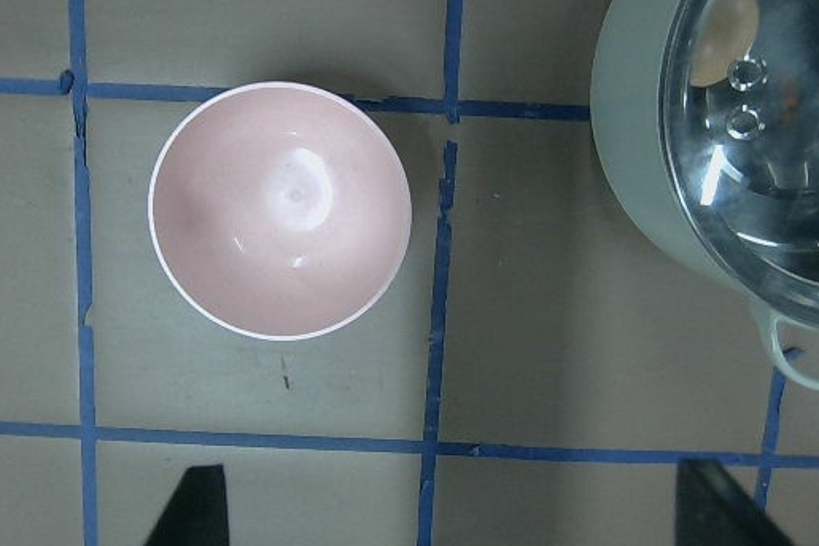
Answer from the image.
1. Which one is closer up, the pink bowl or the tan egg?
The tan egg
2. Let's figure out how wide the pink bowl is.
Approximately 14.8 centimeters
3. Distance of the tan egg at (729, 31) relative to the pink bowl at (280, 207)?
Approximately 28.3 centimeters
